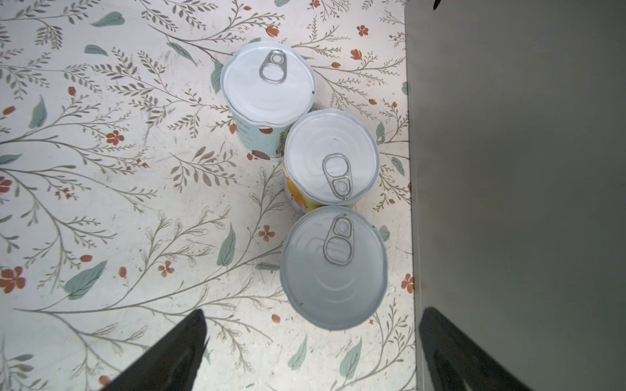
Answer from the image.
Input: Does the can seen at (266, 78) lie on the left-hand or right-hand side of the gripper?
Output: left
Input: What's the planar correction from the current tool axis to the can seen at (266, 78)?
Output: left by 1.4 inches and up by 3.5 inches
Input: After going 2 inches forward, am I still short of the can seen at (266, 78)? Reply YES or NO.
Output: YES
